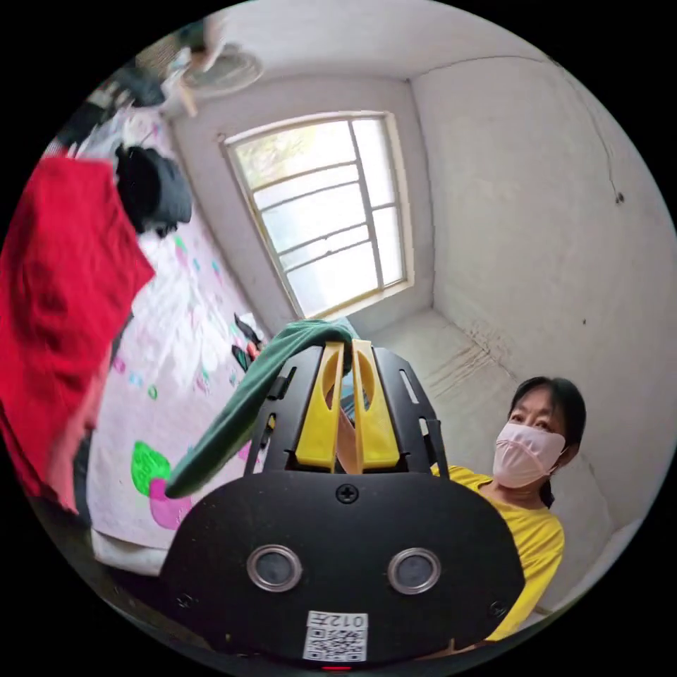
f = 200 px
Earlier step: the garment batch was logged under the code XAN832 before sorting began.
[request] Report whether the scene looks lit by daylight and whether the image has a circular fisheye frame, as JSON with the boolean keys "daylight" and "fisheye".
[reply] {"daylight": true, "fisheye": true}
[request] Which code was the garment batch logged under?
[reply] XAN832
[request] Depth estimate for point (387, 312), please. [meters] Roughly is fine.
[reply] 3.0 metres.
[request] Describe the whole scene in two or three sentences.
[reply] A black gripper with yellow jaws holds a piece of green fabric in a plain room with pale walls. Clothes lie on a patterned, light-coloured surface to the left, with a bright window beyond. On the right is a person with dark hair, wearing a yellow top and a face mask.
[request] Quick one: depth of the pink printed mat at (176, 338)? [meters] Roughly is fine.
[reply] Around 0.6 metres.
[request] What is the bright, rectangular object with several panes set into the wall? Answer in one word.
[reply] Window
